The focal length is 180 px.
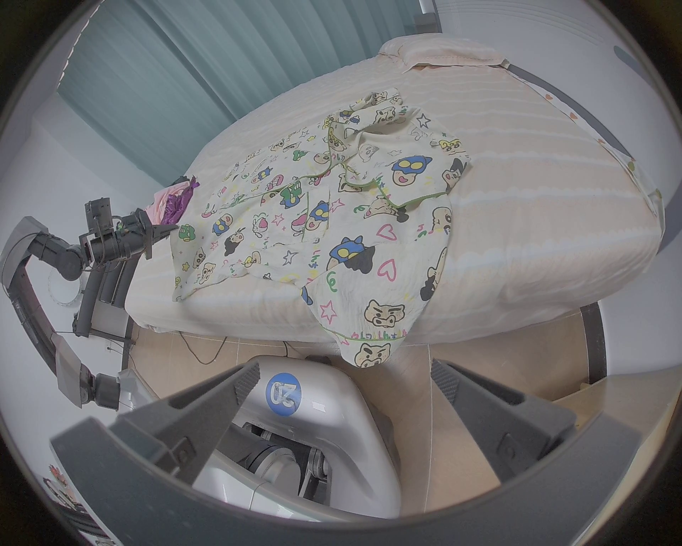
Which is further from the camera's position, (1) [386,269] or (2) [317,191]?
(2) [317,191]

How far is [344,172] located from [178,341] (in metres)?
1.455

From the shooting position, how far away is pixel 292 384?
14.28 inches

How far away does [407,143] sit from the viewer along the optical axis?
0.251 meters

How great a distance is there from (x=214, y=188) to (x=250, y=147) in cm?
19.7

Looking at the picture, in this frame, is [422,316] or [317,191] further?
[317,191]

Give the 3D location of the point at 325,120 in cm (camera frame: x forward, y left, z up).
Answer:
(38.1, 3.8, 38.6)

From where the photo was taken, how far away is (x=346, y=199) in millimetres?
245

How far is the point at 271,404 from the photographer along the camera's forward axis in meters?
0.352

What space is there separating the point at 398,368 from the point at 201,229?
26.03 inches

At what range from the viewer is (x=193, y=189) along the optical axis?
2.095 ft

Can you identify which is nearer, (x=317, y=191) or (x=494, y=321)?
(x=494, y=321)

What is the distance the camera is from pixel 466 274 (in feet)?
0.558

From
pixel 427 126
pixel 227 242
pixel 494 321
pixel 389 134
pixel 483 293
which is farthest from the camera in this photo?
pixel 227 242

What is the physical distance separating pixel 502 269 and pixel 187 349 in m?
1.441

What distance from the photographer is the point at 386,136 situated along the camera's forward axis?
0.266 meters

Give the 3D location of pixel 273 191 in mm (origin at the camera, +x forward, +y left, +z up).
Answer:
(332, 132, 162)

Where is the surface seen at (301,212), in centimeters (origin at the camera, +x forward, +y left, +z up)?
(28.1, 6.2, 9.8)

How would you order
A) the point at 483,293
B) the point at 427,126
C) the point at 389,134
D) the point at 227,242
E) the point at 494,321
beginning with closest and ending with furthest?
1. the point at 483,293
2. the point at 494,321
3. the point at 427,126
4. the point at 389,134
5. the point at 227,242

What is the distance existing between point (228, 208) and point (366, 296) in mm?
367

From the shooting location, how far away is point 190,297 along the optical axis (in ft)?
1.098

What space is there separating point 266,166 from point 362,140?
0.822 feet

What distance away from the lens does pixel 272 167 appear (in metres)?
0.388
